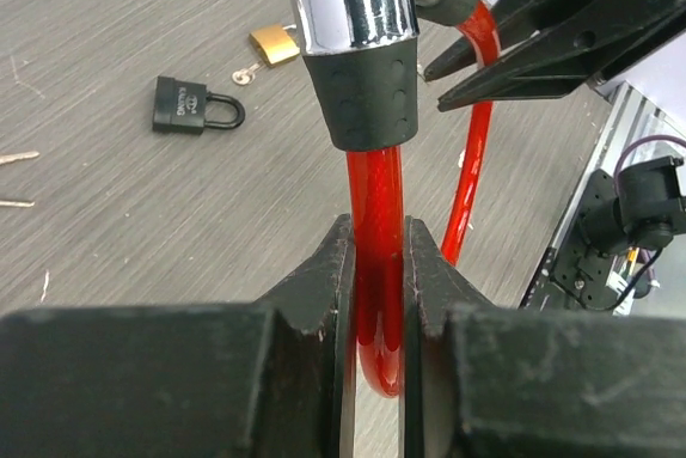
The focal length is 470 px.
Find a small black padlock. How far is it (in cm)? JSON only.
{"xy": [182, 102], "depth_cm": 46.5}
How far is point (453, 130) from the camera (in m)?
0.608
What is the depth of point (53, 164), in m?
0.424
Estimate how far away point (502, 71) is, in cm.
23.2
